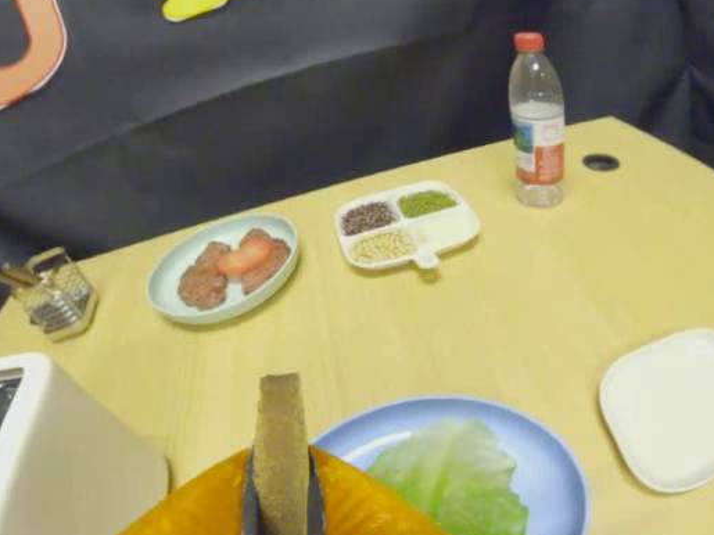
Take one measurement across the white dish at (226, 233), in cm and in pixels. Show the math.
Actual size ≈ 20.9 cm
Edge pixels: (154, 305), (298, 233)
Apparent size = √((298 − 154)² + (305 − 233)²) = 161 px
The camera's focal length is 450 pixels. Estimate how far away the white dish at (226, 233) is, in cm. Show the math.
Depth = focal length × actual size ÷ apparent size = 450 × 20.9 ÷ 161 = 58.4 cm
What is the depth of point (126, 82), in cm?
69.7
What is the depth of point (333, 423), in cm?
32.5
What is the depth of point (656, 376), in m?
0.247
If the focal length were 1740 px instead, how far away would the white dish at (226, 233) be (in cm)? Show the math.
Depth = focal length × actual size ÷ apparent size = 1740 × 20.9 ÷ 161 = 225.9 cm
